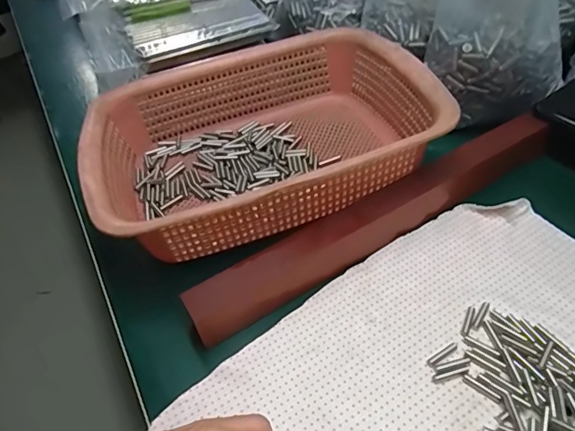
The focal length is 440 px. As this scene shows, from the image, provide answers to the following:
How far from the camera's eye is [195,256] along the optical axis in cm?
35.3

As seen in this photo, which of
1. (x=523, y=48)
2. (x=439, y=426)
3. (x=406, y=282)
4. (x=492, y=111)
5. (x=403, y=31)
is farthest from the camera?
(x=403, y=31)

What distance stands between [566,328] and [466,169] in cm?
13.9

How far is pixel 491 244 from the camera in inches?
13.90

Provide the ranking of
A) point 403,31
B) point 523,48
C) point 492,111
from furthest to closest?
point 403,31
point 492,111
point 523,48

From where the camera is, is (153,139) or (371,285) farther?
(153,139)

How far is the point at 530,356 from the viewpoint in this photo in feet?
0.917

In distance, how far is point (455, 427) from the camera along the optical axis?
0.849 feet

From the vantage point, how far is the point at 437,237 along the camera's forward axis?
14.33 inches

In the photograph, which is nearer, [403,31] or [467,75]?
[467,75]

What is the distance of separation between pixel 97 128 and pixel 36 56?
0.411 metres

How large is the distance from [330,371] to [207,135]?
11.34 inches

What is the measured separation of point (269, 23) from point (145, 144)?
18.3 cm

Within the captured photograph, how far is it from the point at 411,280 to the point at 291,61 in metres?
0.271

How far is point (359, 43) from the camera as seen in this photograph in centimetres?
45.4

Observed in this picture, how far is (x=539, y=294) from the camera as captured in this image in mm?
317

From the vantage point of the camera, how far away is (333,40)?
472mm

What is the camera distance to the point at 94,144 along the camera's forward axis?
37.8 cm

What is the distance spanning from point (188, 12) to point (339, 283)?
13.70 inches

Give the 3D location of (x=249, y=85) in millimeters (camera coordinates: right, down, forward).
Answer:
(-41, -140, 478)

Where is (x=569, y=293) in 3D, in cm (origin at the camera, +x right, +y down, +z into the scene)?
(20.0, 5.5, 31.5)

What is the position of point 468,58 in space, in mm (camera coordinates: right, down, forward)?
(164, -142, 403)
